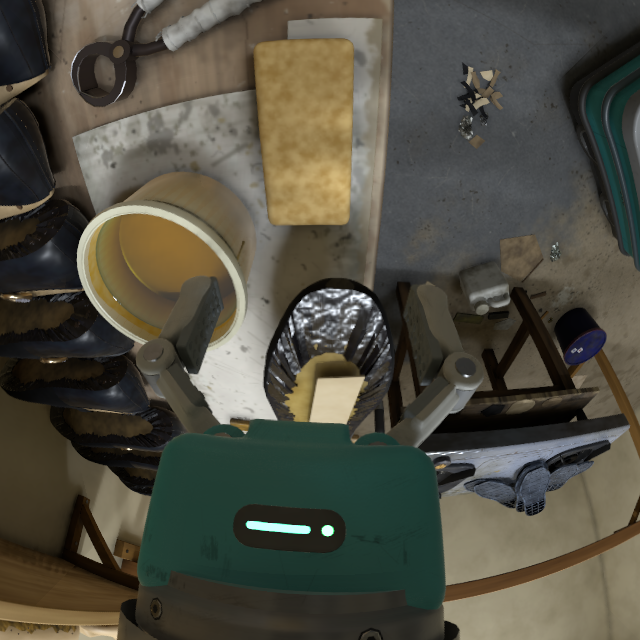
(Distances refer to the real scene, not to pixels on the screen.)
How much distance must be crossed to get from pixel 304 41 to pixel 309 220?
0.338 feet

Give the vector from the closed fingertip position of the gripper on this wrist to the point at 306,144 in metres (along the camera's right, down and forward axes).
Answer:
(-0.005, -0.083, 0.034)

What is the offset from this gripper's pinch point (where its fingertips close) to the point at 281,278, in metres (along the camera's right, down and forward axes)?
(-0.028, -0.023, 0.134)

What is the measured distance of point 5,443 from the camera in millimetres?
317

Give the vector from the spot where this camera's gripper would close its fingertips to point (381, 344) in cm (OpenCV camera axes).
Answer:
(3.8, 2.4, 6.3)

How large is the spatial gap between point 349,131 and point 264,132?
45 millimetres

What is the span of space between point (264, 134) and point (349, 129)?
4.5 centimetres

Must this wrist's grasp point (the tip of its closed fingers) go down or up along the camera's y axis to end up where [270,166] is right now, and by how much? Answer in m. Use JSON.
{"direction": "up", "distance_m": 0.074}

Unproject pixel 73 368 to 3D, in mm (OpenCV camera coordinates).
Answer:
(-298, 59, 311)

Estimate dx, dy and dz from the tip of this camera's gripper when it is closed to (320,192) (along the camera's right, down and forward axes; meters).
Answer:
(0.003, -0.062, 0.054)

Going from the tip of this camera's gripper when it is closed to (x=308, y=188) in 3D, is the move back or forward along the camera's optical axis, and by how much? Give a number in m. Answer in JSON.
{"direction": "forward", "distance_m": 0.053}

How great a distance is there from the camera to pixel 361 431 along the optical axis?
5.134 feet

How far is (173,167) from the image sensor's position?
18.8 cm

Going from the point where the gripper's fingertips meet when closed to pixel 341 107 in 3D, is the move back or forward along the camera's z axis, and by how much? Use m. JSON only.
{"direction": "forward", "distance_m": 0.019}

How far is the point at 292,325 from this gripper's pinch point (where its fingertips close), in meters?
0.061

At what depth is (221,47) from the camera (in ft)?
0.447

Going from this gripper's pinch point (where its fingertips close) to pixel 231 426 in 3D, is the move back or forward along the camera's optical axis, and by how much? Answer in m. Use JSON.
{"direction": "back", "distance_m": 0.046}

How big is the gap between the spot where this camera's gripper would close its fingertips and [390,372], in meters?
0.101

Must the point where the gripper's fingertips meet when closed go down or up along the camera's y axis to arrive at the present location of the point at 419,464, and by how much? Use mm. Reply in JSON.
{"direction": "down", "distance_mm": 37}

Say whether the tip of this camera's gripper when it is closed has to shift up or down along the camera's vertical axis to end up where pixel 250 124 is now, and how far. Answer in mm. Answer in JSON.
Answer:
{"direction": "up", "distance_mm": 109}
